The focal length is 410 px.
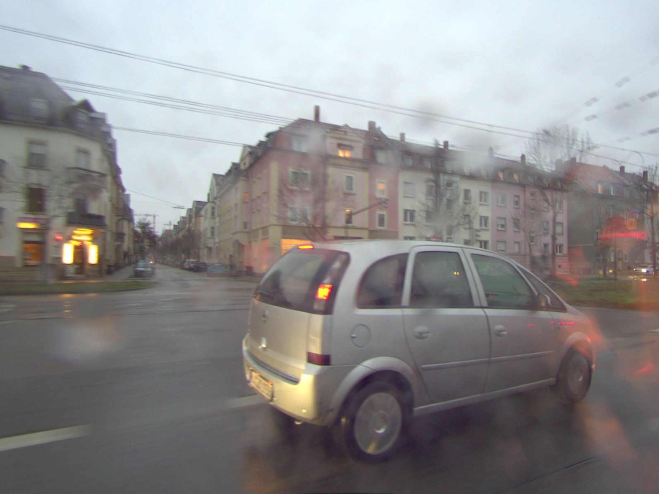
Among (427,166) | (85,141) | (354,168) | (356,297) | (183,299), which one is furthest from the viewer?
(427,166)

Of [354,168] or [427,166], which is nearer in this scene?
[354,168]

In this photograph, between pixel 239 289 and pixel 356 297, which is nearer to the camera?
pixel 239 289

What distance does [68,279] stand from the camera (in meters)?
27.3

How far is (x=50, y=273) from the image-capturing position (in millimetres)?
28176

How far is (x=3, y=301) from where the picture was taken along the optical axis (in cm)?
1132

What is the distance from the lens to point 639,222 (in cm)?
1614

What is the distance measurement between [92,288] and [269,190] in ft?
64.7

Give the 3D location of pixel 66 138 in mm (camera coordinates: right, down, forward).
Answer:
(-21268, -8425, 34096)

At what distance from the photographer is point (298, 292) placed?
271 centimetres

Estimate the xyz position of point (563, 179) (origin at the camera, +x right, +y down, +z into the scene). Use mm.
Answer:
(16305, -4505, 27457)

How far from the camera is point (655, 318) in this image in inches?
317

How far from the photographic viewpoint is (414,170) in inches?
1897

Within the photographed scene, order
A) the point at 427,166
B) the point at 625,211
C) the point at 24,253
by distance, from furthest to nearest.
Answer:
the point at 427,166, the point at 24,253, the point at 625,211

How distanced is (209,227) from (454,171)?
1750 inches

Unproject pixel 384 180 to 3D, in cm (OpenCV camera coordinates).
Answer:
(632, -733, 4631)

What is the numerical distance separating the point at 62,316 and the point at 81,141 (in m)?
32.3

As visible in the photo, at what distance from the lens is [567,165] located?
87.7 feet

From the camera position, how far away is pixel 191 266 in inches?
2596

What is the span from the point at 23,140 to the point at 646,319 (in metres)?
40.3

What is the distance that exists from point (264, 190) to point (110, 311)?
34.4m

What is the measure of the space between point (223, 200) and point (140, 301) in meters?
54.6
